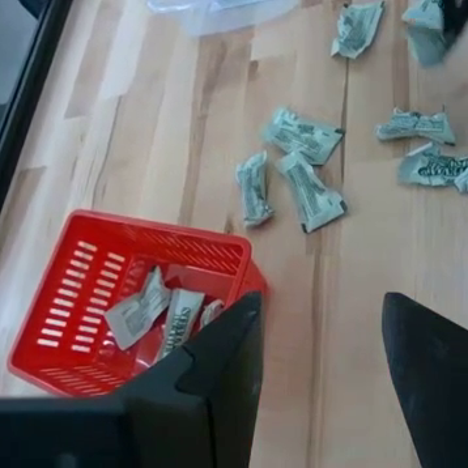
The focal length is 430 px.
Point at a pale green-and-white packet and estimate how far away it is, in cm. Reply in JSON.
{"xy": [358, 18], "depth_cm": 31.9}
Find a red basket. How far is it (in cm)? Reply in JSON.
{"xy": [68, 358], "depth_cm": 29.4}
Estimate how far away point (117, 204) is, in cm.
36.2
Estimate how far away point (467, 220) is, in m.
0.242
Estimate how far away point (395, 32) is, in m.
0.308
